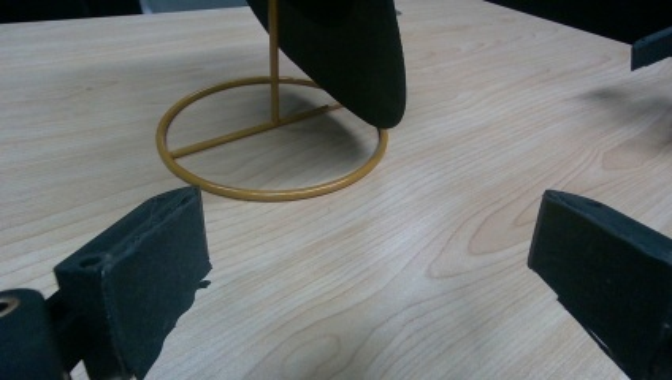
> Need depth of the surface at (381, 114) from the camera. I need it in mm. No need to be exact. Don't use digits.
One hundred eighty-nine millimetres.
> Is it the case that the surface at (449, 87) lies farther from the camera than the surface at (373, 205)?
Yes.
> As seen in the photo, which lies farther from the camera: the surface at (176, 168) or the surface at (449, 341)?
The surface at (176, 168).
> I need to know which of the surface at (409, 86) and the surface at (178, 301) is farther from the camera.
The surface at (409, 86).
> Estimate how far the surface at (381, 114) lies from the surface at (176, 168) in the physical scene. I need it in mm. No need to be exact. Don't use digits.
One hundred twenty-three millimetres.
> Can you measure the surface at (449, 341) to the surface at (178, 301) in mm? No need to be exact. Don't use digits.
One hundred seven millimetres.
